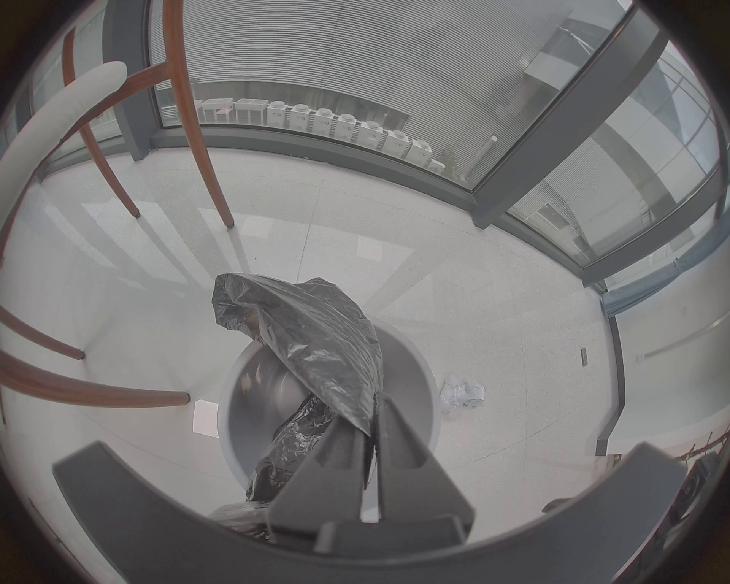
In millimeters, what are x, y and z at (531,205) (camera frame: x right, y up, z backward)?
(852, 447, -774)

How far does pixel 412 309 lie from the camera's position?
1.702 ft

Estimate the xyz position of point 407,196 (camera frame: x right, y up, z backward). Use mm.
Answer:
(161, 366, -699)

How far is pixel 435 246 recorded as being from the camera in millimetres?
637

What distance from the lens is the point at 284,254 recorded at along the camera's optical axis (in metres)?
0.464

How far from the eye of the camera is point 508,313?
64.4 centimetres

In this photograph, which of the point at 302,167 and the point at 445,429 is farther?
the point at 302,167

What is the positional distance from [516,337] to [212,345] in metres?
0.922

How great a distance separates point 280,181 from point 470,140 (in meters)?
0.704

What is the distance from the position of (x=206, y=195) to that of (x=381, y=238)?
1.800ft

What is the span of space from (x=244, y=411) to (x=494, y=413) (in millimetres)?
647

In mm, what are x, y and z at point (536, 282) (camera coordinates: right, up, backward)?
(871, 53, -810)

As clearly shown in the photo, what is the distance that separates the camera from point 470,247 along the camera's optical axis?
2.312ft

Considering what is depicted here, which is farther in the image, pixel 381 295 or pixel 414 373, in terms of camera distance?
pixel 381 295

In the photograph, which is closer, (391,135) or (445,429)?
(445,429)

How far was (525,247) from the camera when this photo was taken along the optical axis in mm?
899

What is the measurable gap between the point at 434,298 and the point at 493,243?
498 millimetres

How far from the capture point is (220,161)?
0.507 m

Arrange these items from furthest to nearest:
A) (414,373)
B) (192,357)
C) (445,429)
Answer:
(445,429) → (192,357) → (414,373)

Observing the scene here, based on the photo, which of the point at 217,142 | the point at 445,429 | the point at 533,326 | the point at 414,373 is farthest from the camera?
the point at 533,326

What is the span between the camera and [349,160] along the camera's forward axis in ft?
2.080

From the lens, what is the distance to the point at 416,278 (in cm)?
56.1

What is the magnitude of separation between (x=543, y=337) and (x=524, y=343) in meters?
0.196
